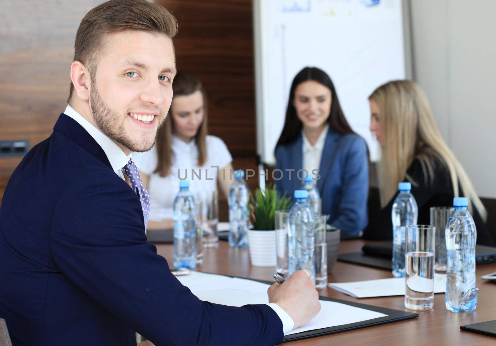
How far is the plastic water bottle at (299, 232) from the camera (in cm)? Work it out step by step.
Edge pixels: (298, 189), (314, 285)
Real span ≈ 27.0 cm
Span in the image = √((314 - 298)² + (285 - 189)²) = 97 px
Focal length ≈ 550 px
Distance = focal length · real span / span in the image = 550 · 27.0 / 97 = 153.1 cm
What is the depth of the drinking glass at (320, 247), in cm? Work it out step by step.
Edge pixels: (320, 215), (320, 288)
Real span ≈ 20.1 cm
Span in the image = 288 - 215 = 73 px
Distance = focal length · real span / span in the image = 550 · 20.1 / 73 = 151.4 cm
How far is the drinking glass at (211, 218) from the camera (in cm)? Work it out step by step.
Edge pixels: (210, 192), (210, 247)
Real span ≈ 23.1 cm
Span in the image = 247 - 192 = 55 px
Distance = focal length · real span / span in the image = 550 · 23.1 / 55 = 231.0 cm
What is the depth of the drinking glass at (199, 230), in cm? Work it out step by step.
Edge pixels: (198, 199), (200, 263)
Real span ≈ 23.2 cm
Span in the image = √((200 - 198)² + (263 - 199)²) = 64 px
Distance = focal length · real span / span in the image = 550 · 23.2 / 64 = 199.4 cm
